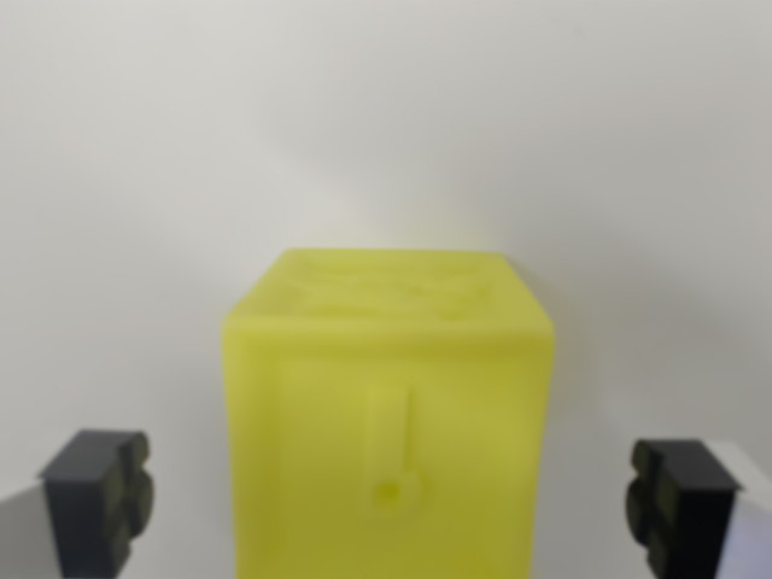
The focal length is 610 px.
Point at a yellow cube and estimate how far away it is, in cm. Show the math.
Location: (387, 373)
Opposite edges: (228, 414), (544, 414)
Size in pixels = 544 - 228 = 316 px
Actual size: about 5.2 cm
Depth = focal length * actual size / size in pixels = 610 * 5.2 / 316 = 10.0 cm
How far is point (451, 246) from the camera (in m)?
0.15
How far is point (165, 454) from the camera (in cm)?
16.0
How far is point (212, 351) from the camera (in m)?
0.15
